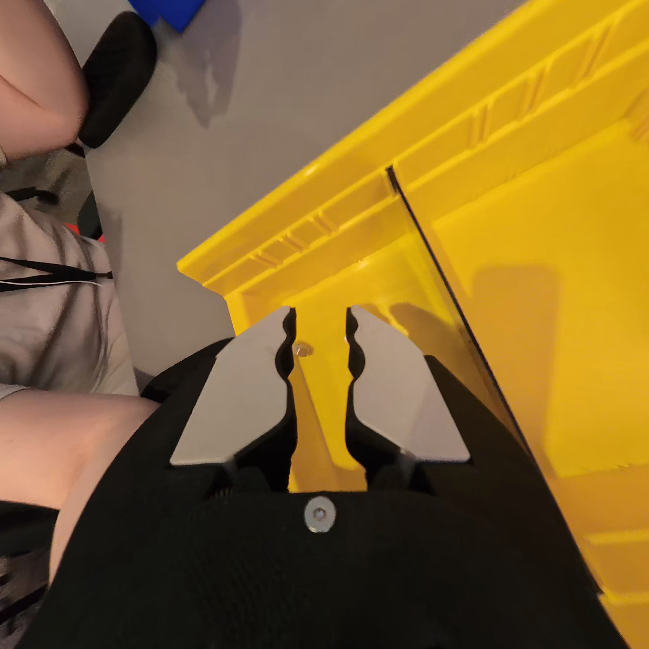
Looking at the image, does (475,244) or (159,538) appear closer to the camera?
(159,538)

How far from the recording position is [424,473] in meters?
0.06

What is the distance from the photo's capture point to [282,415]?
7.4cm

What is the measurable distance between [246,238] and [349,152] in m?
0.07

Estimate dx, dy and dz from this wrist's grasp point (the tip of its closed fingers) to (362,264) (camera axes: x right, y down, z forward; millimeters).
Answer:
(33, -44, 79)

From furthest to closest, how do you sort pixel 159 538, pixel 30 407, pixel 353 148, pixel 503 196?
pixel 30 407, pixel 503 196, pixel 353 148, pixel 159 538

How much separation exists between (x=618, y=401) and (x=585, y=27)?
18.0 cm

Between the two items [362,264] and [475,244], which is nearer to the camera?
[475,244]

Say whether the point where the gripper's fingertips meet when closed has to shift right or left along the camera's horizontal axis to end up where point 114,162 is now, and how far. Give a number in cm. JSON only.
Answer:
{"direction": "left", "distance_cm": 30.2}

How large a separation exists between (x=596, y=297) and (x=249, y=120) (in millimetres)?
340

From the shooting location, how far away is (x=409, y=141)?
13.3 centimetres

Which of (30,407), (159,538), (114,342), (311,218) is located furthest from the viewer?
(114,342)

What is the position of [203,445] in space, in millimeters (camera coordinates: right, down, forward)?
(-29, 30, 66)

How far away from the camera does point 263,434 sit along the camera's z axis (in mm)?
69

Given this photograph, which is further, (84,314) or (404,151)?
(84,314)

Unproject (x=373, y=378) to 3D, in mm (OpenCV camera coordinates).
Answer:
(16, 17, 86)

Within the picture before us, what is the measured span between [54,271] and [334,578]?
52.2cm

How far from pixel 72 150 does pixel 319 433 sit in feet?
3.45

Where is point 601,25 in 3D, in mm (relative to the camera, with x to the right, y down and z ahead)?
(110, -119, 109)

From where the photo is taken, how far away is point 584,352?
0.16 meters

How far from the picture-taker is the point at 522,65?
11.5 centimetres

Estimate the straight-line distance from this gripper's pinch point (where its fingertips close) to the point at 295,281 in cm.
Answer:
8.7

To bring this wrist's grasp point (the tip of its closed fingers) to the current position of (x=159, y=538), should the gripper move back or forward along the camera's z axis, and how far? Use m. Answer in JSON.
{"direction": "back", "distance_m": 0.099}

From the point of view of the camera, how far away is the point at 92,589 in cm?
4.4

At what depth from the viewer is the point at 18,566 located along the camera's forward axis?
67.22 inches

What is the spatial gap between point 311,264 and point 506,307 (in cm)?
13.8

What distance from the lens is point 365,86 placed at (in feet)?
0.77
